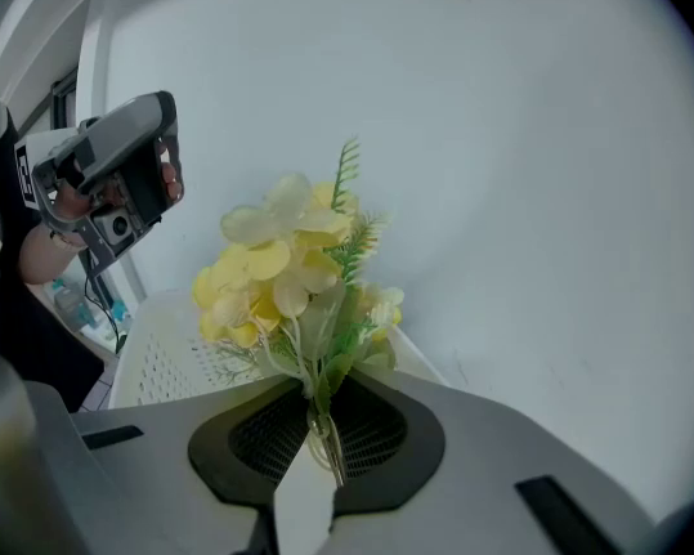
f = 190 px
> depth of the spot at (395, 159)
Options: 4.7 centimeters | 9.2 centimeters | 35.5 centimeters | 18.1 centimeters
35.5 centimeters
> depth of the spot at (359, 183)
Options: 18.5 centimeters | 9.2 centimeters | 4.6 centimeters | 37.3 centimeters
37.3 centimeters
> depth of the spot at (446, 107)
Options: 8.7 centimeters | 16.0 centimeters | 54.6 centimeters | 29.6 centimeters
29.6 centimeters
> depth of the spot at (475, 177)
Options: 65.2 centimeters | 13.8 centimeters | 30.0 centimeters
30.0 centimeters
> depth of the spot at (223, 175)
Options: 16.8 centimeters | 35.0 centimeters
35.0 centimeters
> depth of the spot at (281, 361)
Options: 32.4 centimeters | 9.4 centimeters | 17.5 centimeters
9.4 centimeters
